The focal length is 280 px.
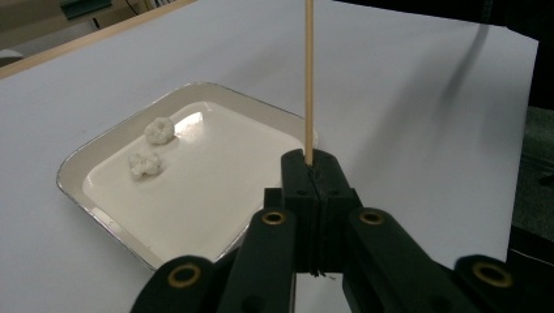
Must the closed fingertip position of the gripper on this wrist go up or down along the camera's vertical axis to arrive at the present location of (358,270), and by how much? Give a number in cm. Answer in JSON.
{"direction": "down", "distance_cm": 2.0}

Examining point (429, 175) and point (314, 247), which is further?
point (429, 175)

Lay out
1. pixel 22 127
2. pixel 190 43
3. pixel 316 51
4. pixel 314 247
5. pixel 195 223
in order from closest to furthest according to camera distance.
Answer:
pixel 314 247
pixel 195 223
pixel 22 127
pixel 316 51
pixel 190 43

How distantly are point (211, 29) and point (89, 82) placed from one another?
181 mm

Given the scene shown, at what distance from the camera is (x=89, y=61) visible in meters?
0.36

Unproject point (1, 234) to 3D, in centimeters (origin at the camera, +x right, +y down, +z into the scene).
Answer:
(-18.3, 5.2, 18.8)

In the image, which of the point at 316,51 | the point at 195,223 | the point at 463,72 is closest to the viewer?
the point at 195,223

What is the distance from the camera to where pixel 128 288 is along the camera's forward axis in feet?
0.52

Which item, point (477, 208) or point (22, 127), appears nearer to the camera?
point (477, 208)

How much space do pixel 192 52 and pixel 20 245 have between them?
0.888ft

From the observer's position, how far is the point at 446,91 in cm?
28.1

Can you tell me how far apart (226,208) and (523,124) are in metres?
0.26

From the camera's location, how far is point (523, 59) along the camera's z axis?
31.7cm

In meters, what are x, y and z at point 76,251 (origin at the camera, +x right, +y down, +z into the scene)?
(-0.127, 0.060, 0.177)

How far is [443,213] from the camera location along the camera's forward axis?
0.19 metres

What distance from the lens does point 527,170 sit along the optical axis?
1007mm

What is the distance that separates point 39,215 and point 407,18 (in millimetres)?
485

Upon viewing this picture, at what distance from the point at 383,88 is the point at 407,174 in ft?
0.38

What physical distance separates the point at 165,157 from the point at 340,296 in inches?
6.46

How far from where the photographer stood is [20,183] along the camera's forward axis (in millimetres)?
219

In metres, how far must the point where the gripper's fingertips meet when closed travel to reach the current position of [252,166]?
0.11

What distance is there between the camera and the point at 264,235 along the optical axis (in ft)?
0.22

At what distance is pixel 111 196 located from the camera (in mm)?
203

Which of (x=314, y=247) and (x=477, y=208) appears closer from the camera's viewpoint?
(x=314, y=247)

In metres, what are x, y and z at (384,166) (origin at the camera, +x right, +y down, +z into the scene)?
(0.082, 0.007, 0.217)

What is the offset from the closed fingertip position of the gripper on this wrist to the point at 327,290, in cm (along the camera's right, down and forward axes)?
(1.8, 6.6, 4.2)

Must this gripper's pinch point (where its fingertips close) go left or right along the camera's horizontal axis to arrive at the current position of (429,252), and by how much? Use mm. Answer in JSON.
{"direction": "right", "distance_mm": 81}
